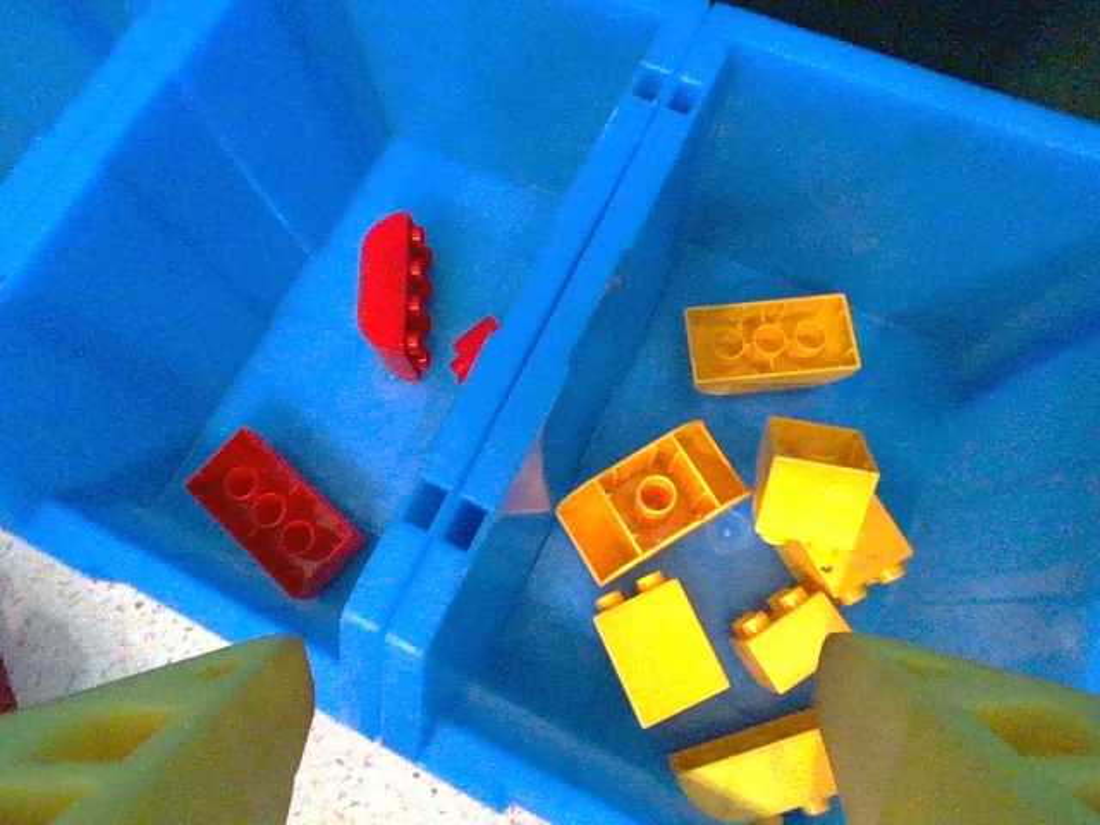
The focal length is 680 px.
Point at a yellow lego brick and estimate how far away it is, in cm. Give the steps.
Pixel: (671, 671)
Opposite edges: (633, 599), (686, 706)
Span in pixels = sqrt((686 - 633)^2 + (706 - 599)^2) = 119 px
True span: about 3.8 cm
Depth = focal length * true span / span in pixels = 680 * 3.8 / 119 = 21.7 cm
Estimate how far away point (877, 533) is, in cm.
22.9
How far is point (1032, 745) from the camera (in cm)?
7.1
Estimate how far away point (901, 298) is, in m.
0.256
